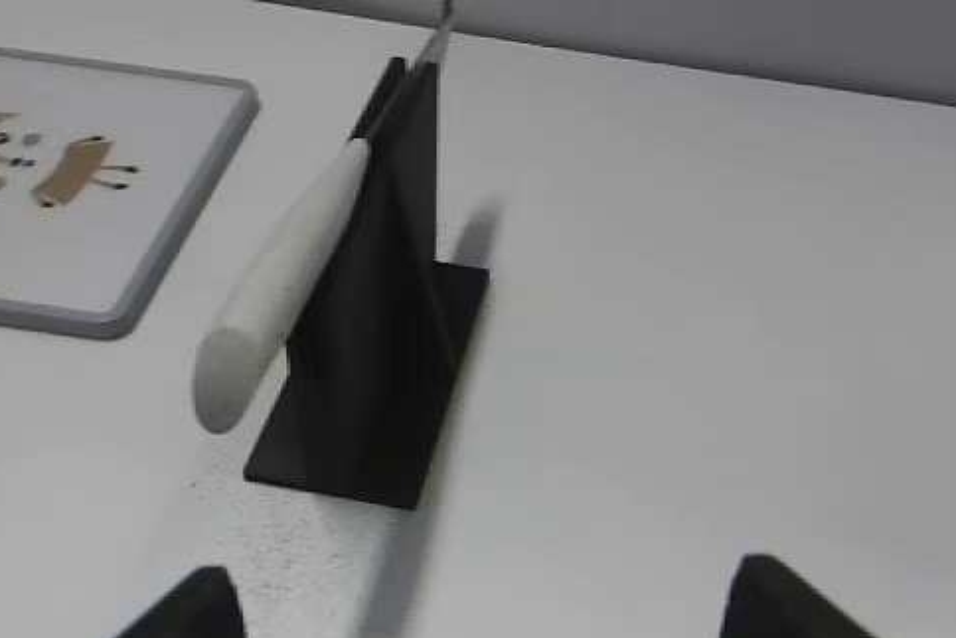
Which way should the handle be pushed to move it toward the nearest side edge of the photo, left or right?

left

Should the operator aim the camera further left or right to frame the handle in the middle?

left

